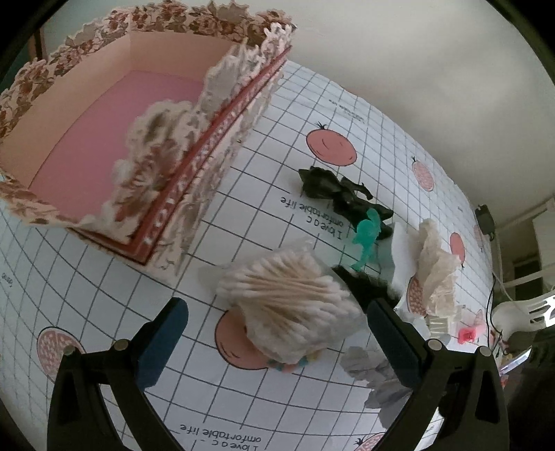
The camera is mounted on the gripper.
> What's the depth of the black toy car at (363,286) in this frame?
15.0 cm
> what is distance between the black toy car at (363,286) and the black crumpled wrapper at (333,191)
8.6 cm
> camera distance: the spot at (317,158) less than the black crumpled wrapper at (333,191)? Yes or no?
no
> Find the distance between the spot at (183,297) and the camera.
14.2 cm
